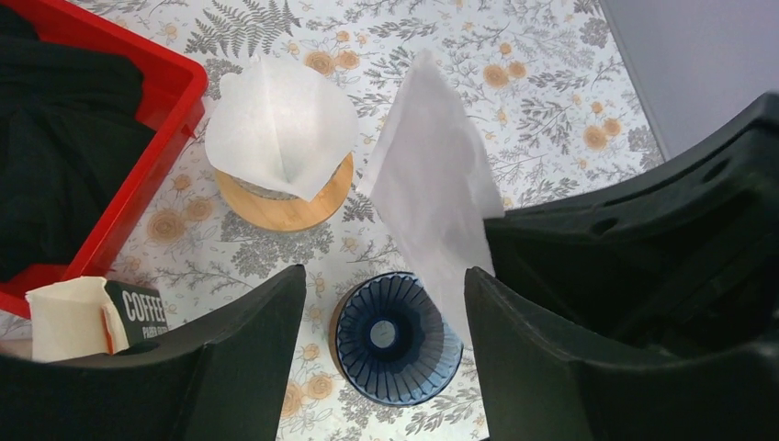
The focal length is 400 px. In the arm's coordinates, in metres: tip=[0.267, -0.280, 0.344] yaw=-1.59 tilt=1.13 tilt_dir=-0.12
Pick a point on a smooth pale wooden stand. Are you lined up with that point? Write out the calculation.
Smooth pale wooden stand: at (287, 216)
Where the gripper would land if it went straight down: (343, 298)
Gap right in the picture ≈ -0.045 m
Gap up in the picture ≈ 0.072 m
Picture right, in the arm's axes = (cos(yaw), sin(yaw)) = (cos(-1.59), sin(-1.59)) = (-0.019, -1.000)
Picture up, in the arm's axes = (-sin(yaw), cos(yaw)) = (1.000, -0.019)
Move = gap right × picture right + gap up × picture up = -0.045 × (-0.019, -1.000) + 0.072 × (1.000, -0.019) = (0.073, 0.044) m
Goal = tip + move = (0.267, -0.280) + (0.073, 0.044) = (0.340, -0.236) m
Distance to move = √(0.073² + 0.044²) = 0.085 m
Lined up (within 0.02 m)? 0.085 ≥ 0.02, so no
